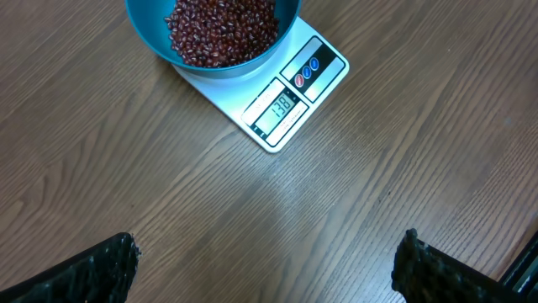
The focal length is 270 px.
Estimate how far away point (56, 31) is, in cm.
35.6
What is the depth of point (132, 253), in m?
0.095
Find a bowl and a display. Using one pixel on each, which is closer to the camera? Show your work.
Bowl: pixel (150, 29), depth ≈ 27.5 cm
Display: pixel (282, 104), depth ≈ 32.9 cm
Depths: 27.5 < 32.9
Closer: bowl
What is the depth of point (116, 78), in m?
0.349
